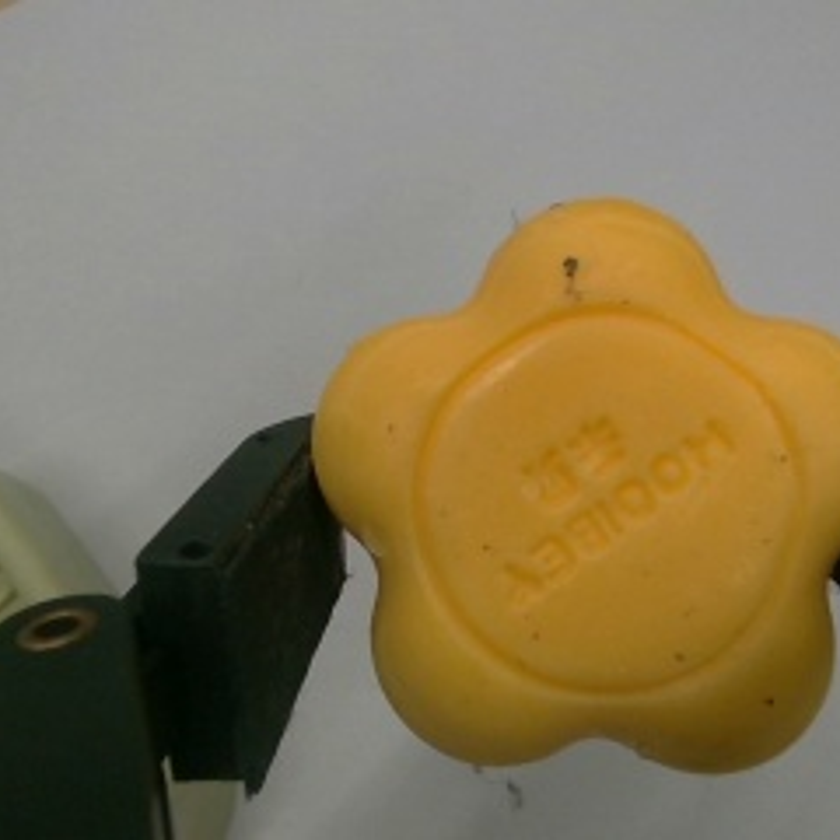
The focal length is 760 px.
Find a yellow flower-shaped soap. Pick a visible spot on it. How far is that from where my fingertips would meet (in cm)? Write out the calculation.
Where the fingertips would meet: pixel (572, 470), depth ≈ 11.4 cm
Yellow flower-shaped soap: pixel (607, 446), depth ≈ 6.8 cm
Forward = object depth - fingertip depth = 6.8 - 11.4 = -4.6 cm
Right of the fingertips ≈ -0.1 cm
Down from the fingertips ≈ -0.5 cm
Straight-line distance = √(forward² + right² + down²) = √((-4.6)² + (-0.1)² + (-0.5)²) = 4.6 cm
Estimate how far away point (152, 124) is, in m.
0.271
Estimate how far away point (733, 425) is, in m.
0.067
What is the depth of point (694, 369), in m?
0.067
